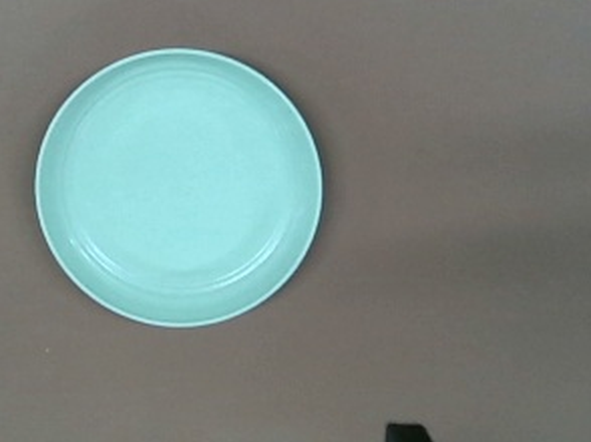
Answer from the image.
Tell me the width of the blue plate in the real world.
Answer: 0.20 m.
